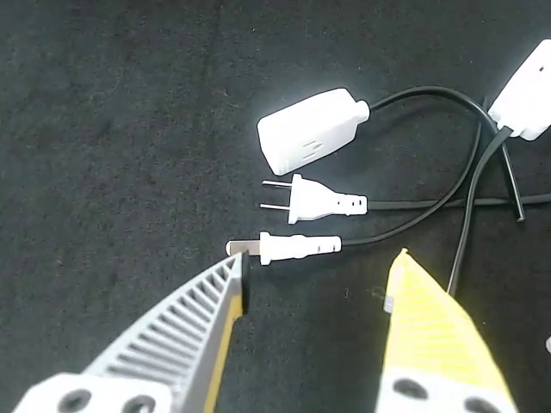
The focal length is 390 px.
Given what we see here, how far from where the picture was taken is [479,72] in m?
0.224

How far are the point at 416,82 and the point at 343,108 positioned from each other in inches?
2.50

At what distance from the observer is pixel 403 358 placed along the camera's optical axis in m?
0.086

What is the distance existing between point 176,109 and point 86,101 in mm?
56

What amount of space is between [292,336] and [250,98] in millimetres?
133

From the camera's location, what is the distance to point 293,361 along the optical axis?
17.4 centimetres

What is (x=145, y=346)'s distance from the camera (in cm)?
8.7

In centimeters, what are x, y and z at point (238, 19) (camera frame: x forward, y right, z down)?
(25.2, -1.8, -11.7)

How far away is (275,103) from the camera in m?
0.226

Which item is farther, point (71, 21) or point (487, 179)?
point (71, 21)

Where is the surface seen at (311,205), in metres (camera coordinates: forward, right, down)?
(0.191, 0.022, 0.002)

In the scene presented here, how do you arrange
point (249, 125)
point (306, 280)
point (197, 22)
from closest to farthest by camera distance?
1. point (306, 280)
2. point (249, 125)
3. point (197, 22)

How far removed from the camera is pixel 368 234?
19.4 centimetres

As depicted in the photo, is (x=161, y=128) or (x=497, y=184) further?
(x=161, y=128)

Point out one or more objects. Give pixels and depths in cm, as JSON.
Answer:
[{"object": "white two-prong plug", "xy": [293, 248], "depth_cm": 17.8}, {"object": "white outlet socket", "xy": [310, 138], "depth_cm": 18.9}]

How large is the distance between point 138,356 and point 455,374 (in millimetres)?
66

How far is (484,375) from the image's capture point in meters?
0.077

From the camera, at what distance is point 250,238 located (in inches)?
7.75
